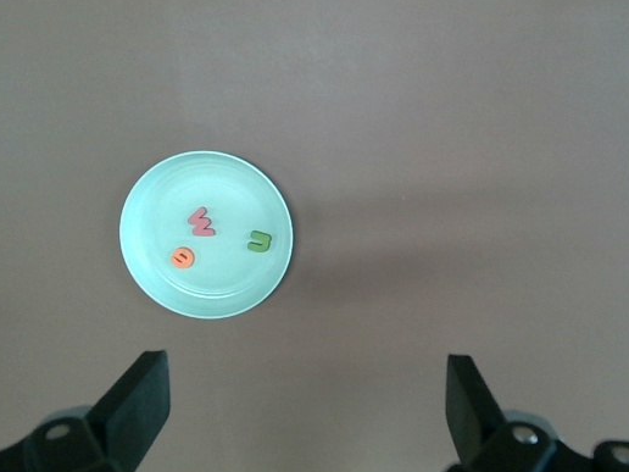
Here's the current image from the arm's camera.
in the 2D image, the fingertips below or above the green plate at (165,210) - below
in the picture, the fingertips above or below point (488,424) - above
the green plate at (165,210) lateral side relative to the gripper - left
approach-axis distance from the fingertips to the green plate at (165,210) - 39.6cm
